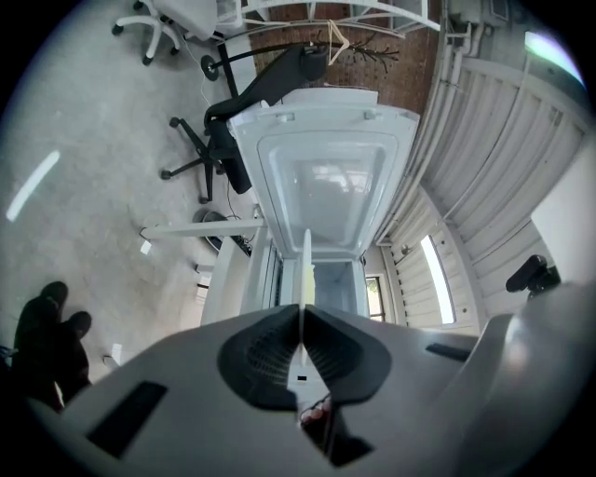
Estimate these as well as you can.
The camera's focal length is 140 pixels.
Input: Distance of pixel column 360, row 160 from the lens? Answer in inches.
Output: Looks like 6.8 in.
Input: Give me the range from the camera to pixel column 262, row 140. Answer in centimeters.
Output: Approximately 16.3 cm.
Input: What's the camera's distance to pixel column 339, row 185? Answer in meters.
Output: Maybe 0.207 m.
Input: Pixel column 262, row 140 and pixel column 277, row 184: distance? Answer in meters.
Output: Just about 0.072 m.
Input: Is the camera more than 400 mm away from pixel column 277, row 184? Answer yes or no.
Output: No.
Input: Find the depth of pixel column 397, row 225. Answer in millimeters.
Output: Depth: 2652 mm.
